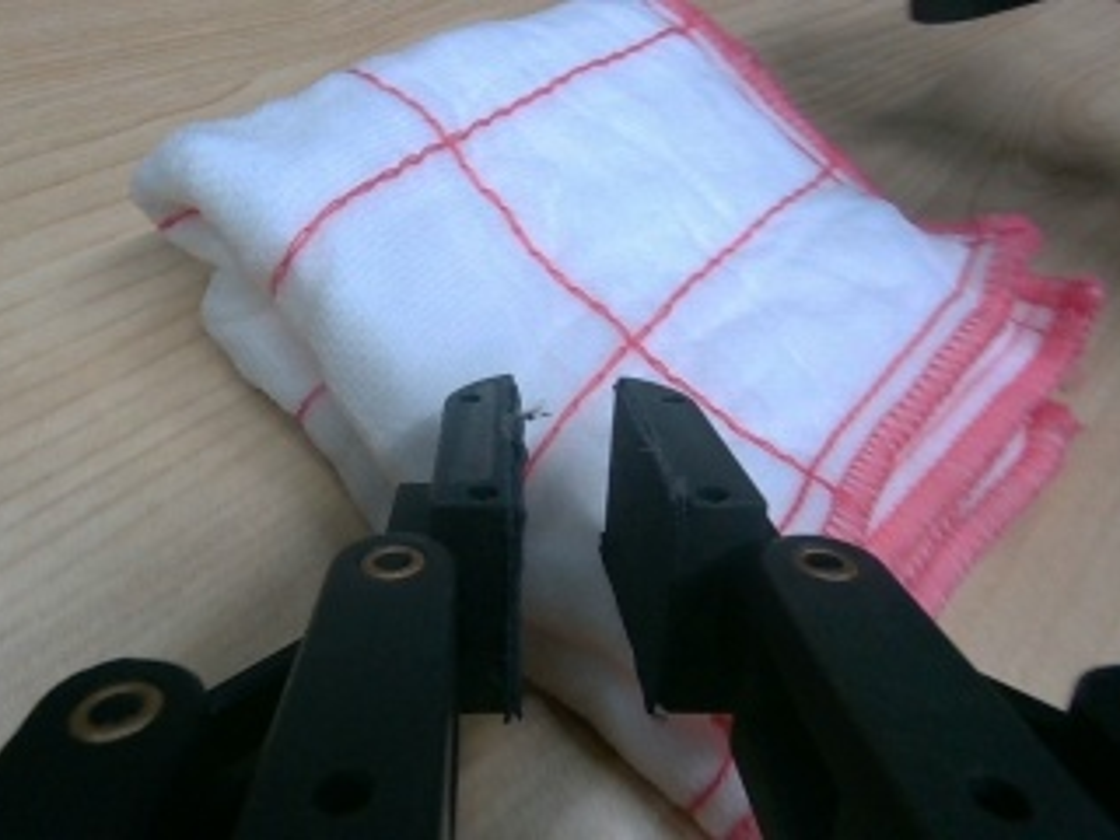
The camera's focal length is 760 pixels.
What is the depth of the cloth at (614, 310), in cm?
13.4
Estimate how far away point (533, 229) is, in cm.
12.4
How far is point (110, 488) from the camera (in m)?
0.115
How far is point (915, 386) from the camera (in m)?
0.131
